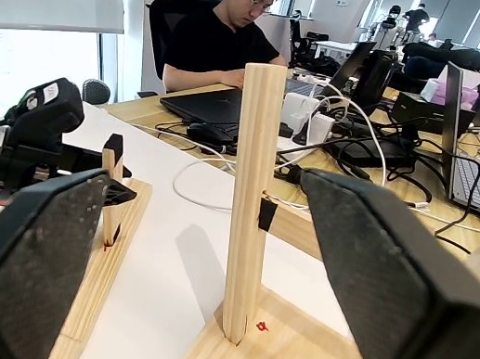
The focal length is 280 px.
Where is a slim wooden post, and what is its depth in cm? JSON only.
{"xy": [265, 79], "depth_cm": 18.6}
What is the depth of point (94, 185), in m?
0.09
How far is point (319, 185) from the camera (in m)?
0.09
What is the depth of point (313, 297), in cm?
30.4
